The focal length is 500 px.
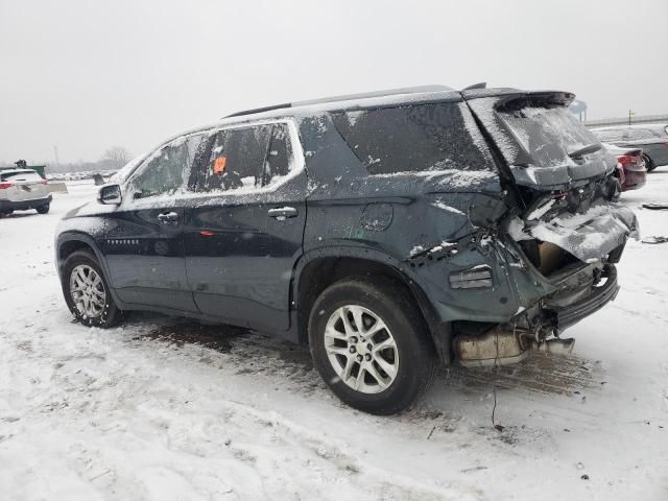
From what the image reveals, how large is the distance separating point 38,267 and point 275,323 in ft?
20.4

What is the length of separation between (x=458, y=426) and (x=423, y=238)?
111cm

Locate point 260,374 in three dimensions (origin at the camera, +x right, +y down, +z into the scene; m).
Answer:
(-0.53, 0.89, 3.57)

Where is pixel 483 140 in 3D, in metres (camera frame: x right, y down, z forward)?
(0.75, -0.55, 2.49)

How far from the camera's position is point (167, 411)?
3080 millimetres

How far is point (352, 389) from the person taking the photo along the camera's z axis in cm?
296

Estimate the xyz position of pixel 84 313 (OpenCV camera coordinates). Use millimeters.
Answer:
(-2422, 612, 4805)

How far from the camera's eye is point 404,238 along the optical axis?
8.48 feet

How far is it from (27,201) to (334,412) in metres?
15.7

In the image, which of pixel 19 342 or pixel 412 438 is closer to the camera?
pixel 412 438

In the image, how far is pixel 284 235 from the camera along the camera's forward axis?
10.1 feet

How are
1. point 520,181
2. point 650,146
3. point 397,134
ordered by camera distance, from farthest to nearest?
point 650,146 → point 397,134 → point 520,181

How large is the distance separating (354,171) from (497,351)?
1244 mm

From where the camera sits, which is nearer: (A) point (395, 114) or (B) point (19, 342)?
(A) point (395, 114)

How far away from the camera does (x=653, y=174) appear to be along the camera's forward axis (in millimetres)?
14852

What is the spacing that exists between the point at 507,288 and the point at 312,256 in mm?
1132

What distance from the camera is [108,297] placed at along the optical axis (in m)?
4.64

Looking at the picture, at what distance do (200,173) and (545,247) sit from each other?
2421mm

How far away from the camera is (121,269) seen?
14.0ft

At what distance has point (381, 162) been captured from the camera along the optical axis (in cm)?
276

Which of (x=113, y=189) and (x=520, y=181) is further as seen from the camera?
(x=113, y=189)

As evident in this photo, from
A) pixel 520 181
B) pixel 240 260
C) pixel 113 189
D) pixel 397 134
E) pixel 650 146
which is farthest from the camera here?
pixel 650 146

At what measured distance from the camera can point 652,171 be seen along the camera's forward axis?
15898 mm
